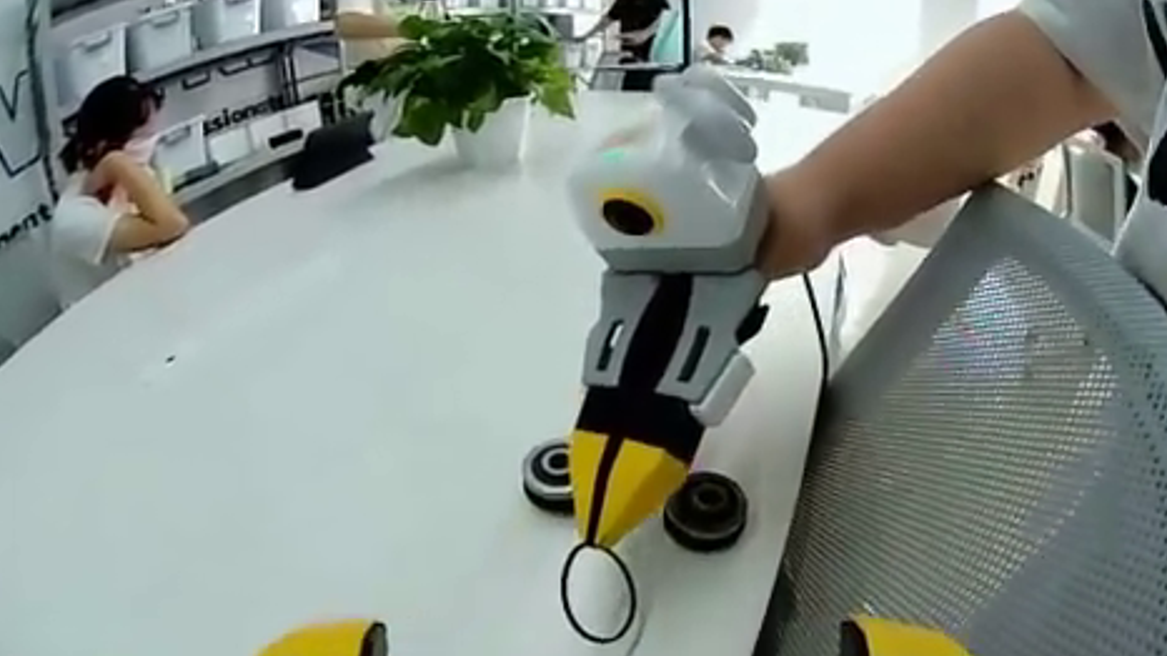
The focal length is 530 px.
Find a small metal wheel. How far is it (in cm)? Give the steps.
Pixel: (707, 514)
Edge pixels: (678, 543), (735, 486)
Size in pixels = sqrt((735 - 678)^2 + (543 - 486)^2) = 81 px
Physical size: about 4.2 cm
Depth = focal length * physical size / size in pixels = 530 * 4.2 / 81 = 27.5 cm
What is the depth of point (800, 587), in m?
0.26
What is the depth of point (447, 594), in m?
0.24
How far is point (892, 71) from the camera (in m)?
3.72
